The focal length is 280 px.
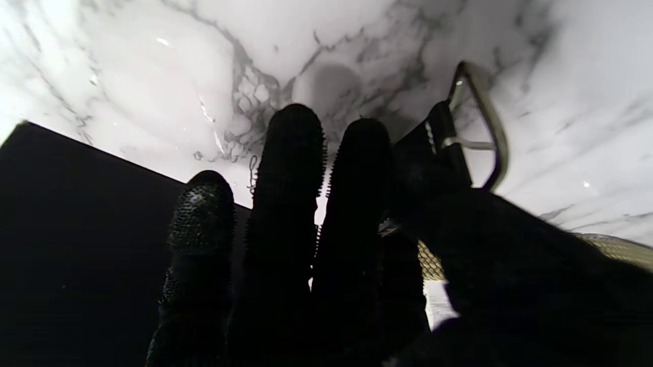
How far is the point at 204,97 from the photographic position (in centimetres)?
11.1

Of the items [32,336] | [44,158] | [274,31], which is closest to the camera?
[274,31]

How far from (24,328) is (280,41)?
0.478 feet

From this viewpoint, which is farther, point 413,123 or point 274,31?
point 413,123

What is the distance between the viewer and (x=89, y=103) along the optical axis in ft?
0.385

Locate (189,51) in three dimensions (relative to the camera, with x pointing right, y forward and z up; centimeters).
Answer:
(-4.4, 9.4, 4.6)

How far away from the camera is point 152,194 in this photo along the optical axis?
0.504ft

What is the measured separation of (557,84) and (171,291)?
147 mm

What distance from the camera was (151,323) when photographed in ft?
0.435

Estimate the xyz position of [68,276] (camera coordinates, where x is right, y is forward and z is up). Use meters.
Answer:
(-0.110, 0.120, -0.039)

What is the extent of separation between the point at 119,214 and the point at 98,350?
6.1cm

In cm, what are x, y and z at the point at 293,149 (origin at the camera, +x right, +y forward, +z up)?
(-0.7, 7.7, 1.0)

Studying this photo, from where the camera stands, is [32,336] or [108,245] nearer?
[32,336]

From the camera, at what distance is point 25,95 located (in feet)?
0.379

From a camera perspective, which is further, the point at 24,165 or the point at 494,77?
the point at 24,165

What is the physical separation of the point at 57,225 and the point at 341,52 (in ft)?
0.469

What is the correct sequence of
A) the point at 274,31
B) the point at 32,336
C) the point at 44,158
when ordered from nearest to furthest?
the point at 274,31
the point at 32,336
the point at 44,158

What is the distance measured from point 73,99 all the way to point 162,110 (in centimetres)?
3.8

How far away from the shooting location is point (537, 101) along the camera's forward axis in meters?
0.101

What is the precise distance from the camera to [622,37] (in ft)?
0.261

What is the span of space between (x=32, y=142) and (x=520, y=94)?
0.684ft

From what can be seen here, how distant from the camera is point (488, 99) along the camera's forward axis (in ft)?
0.333

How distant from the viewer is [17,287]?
0.109 m
